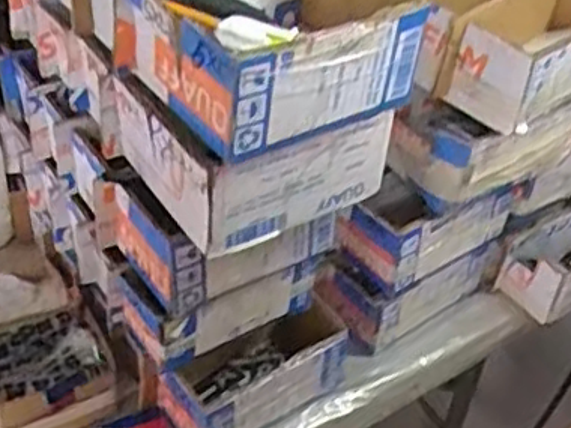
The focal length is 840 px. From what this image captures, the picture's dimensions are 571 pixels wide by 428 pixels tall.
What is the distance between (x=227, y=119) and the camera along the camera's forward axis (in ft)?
1.616

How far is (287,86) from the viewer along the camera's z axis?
1.637ft

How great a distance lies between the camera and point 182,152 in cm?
55.3

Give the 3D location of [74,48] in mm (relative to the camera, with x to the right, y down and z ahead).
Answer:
(-158, -124, 636)

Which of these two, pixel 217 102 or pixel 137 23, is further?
pixel 137 23

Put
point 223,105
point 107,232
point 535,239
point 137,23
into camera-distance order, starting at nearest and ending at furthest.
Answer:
1. point 223,105
2. point 137,23
3. point 107,232
4. point 535,239

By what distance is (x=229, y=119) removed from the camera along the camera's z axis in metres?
0.491

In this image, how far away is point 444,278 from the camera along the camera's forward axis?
0.830 metres

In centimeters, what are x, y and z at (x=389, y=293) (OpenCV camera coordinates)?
(9.7, 7.4, 78.2)

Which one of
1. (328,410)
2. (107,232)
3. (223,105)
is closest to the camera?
(223,105)

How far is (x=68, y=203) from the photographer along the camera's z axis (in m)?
0.740

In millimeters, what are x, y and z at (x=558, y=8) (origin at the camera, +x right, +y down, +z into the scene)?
(251, -189, 777)

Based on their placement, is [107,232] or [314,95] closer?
[314,95]

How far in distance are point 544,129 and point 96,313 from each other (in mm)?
439

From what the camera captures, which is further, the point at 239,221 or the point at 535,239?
the point at 535,239

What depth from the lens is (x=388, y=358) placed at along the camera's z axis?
0.838 metres

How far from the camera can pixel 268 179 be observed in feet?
1.819

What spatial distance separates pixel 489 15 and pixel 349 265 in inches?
10.43

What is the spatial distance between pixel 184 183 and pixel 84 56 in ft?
0.491

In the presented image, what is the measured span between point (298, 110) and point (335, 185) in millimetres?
97

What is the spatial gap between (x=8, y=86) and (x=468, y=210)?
0.442 m

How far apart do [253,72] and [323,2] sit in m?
0.184

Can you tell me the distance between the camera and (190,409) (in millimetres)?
713
